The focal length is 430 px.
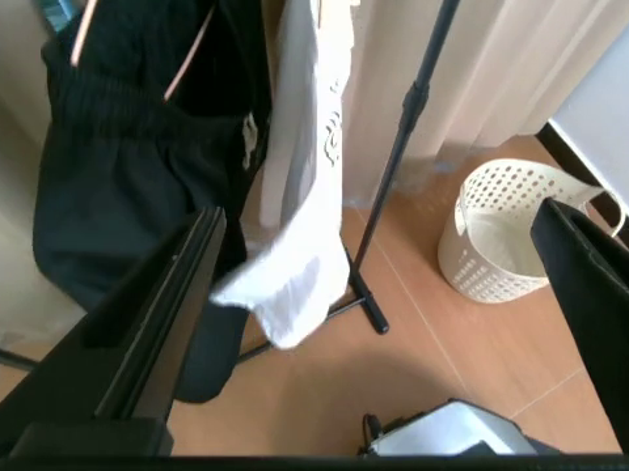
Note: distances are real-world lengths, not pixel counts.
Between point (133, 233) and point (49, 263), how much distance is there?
0.063 metres

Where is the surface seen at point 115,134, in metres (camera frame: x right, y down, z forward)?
(-0.137, -0.071, 0.304)

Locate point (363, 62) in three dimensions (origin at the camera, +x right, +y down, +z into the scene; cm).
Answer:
(10.0, -35.0, 84.9)

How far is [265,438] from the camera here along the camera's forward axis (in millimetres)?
1153

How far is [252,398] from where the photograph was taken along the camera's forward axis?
1200mm

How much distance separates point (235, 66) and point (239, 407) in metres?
1.016

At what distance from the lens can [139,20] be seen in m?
0.341

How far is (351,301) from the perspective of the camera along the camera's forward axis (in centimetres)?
131.9

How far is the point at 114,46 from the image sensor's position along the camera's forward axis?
322 mm

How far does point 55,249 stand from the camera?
31.0cm

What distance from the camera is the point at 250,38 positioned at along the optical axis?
45.0 centimetres

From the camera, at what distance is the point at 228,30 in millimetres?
401

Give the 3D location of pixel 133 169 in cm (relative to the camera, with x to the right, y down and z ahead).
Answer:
(-13.5, -5.0, 32.7)

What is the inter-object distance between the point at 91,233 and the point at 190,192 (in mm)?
92

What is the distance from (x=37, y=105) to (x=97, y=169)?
0.460 meters

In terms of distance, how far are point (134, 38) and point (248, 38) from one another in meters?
0.137

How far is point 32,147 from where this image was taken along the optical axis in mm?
744

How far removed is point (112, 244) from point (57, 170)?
0.077m
